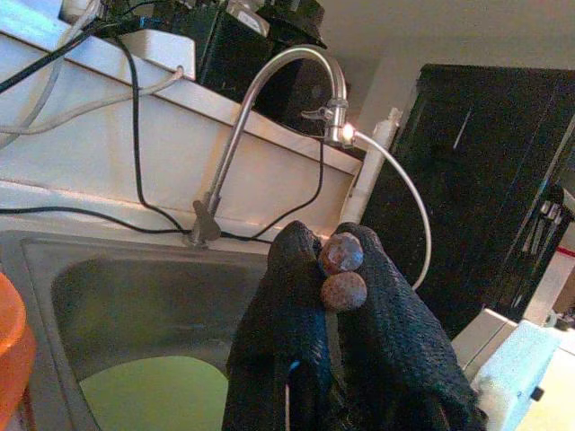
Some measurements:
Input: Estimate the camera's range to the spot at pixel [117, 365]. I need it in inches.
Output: About 19.0 in
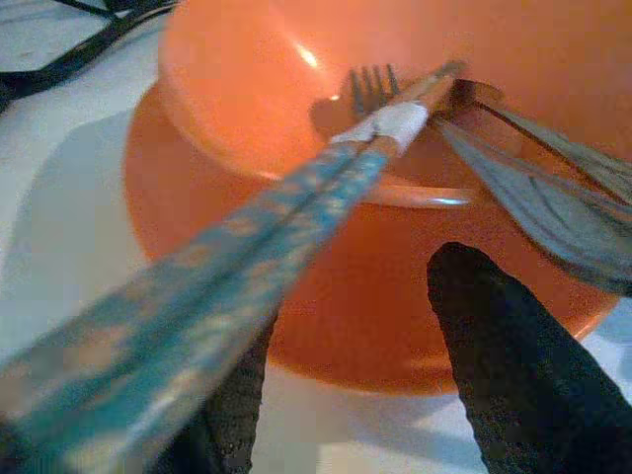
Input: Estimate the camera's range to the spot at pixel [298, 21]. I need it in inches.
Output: About 6.8 in
